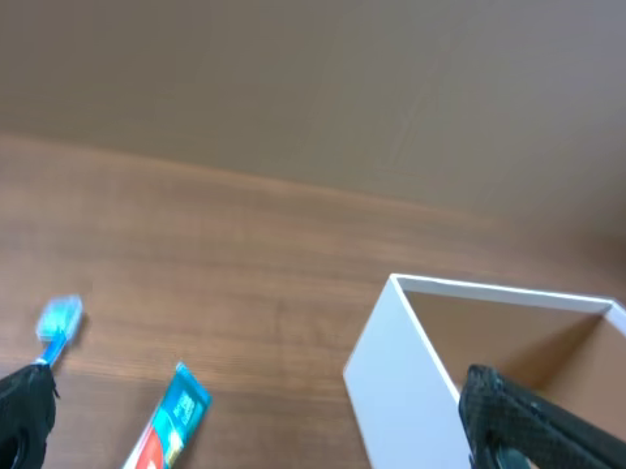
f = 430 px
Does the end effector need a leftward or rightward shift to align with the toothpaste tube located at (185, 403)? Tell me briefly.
left
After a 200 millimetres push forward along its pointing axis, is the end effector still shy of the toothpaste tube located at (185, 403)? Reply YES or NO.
NO.
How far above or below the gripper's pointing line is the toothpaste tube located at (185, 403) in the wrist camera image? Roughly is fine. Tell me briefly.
Just 137 millimetres down.
